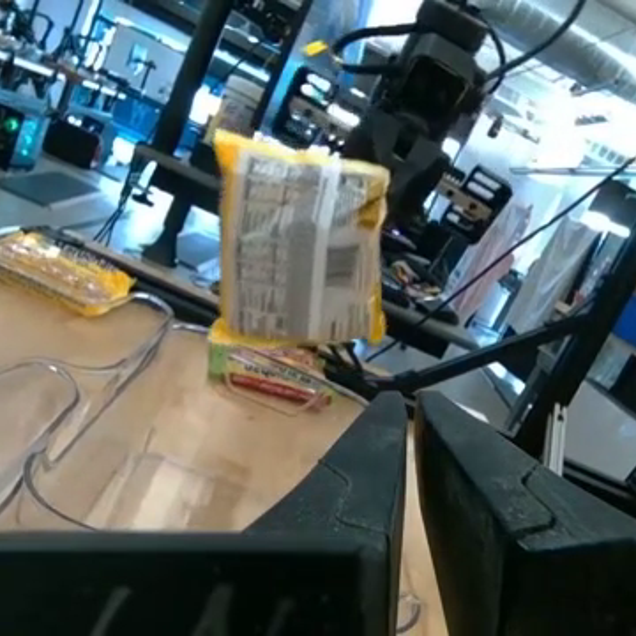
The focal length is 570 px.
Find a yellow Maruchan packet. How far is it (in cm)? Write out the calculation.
Position in the image: (304, 211)
Opposite edges: (301, 152), (301, 343)
Size in pixels = 343 - 152 = 191 px
Physical size ≈ 11.4 cm
Depth = focal length × physical size / size in pixels = 570 × 11.4 / 191 = 34.0 cm
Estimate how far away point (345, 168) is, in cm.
34.2
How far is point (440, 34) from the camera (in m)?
0.436
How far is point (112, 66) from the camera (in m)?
4.387
